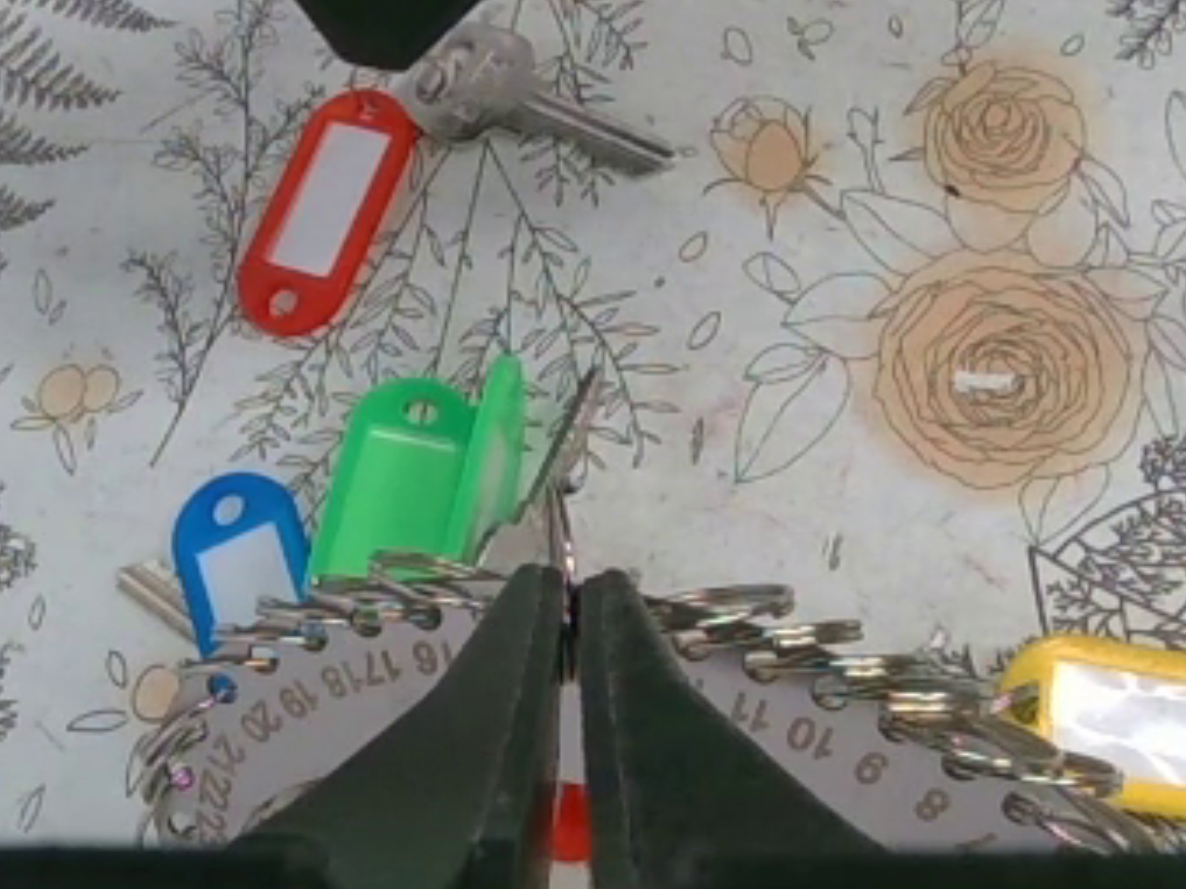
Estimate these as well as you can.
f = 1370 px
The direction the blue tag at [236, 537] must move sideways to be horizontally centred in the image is right.
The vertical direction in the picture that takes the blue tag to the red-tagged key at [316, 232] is up.
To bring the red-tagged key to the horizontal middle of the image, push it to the right.
